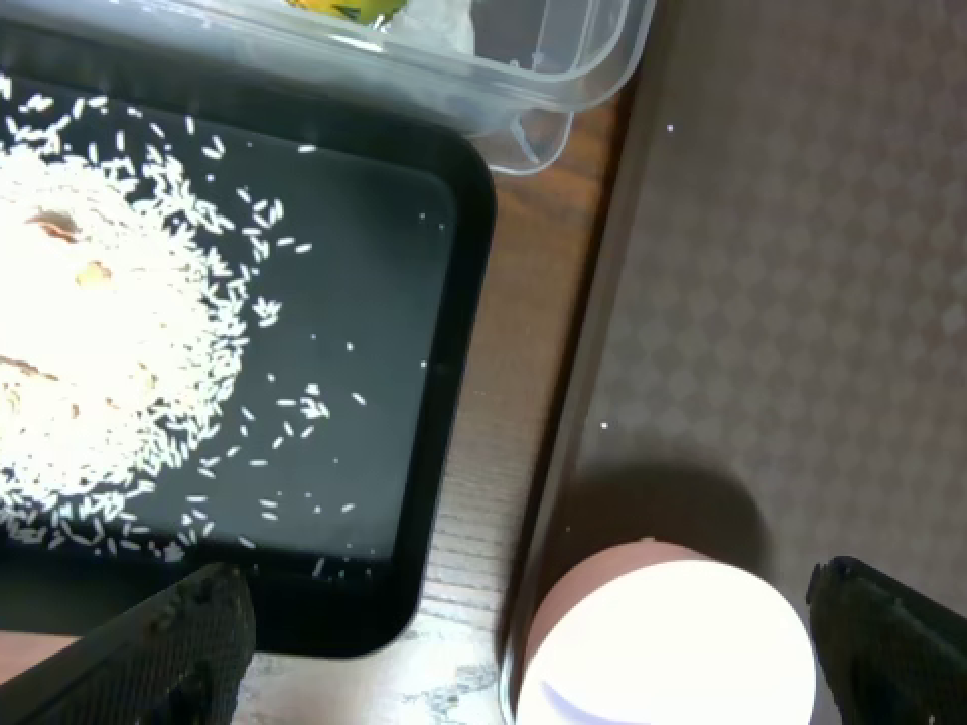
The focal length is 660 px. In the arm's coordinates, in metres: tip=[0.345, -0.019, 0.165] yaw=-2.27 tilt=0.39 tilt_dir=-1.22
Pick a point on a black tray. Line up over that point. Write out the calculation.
Black tray: pixel (389, 194)
Going straight down, the gripper lands at: (440, 399)
Error right in the image: about -0.018 m
Error up in the image: about 0.079 m
Image right, in the arm's axes = (cos(yaw), sin(yaw)) = (cos(-2.27), sin(-2.27)) = (-0.644, -0.765)
Image up, in the arm's axes = (-sin(yaw), cos(yaw)) = (0.765, -0.644)
Move = error right * image right + error up * image up = -0.018 * (-0.644, -0.765) + 0.079 * (0.765, -0.644) = (0.072, -0.037) m
New position = tip + move = (0.345, -0.019) + (0.072, -0.037) = (0.417, -0.056) m
Length of the move = sqrt(0.072^2 + (-0.037)^2) = 0.081 m
Lined up before moving (within 0.02 m)? 0.081 >= 0.02, so no
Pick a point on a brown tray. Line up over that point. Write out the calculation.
Brown tray: pixel (792, 421)
Going straight down, the gripper lands at: (440, 399)
Error right in the image: about 0.157 m
Error up in the image: about -0.014 m
Image right, in the arm's axes = (cos(yaw), sin(yaw)) = (cos(-2.27), sin(-2.27)) = (-0.644, -0.765)
Image up, in the arm's axes = (-sin(yaw), cos(yaw)) = (0.765, -0.644)
Move = error right * image right + error up * image up = 0.157 * (-0.644, -0.765) + (-0.014) * (0.765, -0.644) = (-0.112, -0.111) m
New position = tip + move = (0.345, -0.019) + (-0.112, -0.111) = (0.233, -0.130) m
Length of the move = sqrt((-0.112)^2 + (-0.111)^2) = 0.158 m
Lined up before moving (within 0.02 m)? 0.158 >= 0.02, so no
